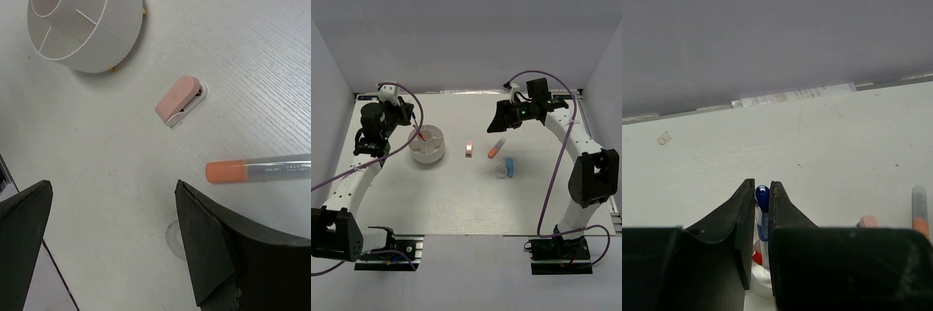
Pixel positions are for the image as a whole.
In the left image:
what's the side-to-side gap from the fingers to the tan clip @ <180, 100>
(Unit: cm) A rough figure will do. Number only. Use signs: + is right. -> 7
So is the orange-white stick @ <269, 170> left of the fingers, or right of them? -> right
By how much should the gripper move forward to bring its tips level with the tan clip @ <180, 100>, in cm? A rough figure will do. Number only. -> 15
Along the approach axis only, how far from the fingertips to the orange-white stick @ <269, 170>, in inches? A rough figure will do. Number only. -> 3
